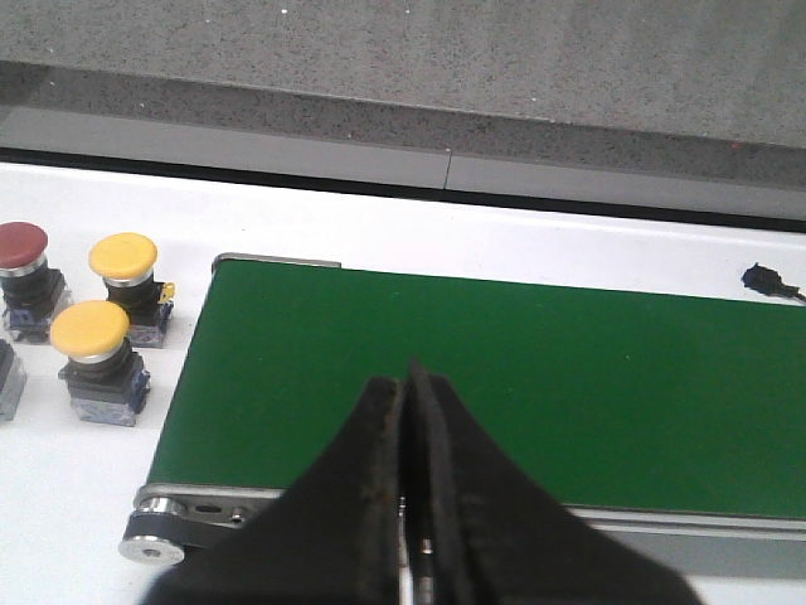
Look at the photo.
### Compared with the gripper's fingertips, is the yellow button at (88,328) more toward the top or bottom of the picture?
top

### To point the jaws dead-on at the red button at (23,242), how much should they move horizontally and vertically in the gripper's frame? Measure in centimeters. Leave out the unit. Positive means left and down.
22.0, 3.9

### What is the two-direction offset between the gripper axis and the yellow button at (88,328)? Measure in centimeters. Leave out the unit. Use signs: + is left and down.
16.3, 7.0

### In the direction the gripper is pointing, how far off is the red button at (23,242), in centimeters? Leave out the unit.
25.8

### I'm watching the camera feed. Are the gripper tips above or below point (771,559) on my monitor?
above

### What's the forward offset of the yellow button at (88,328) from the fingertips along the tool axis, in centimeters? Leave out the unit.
20.5

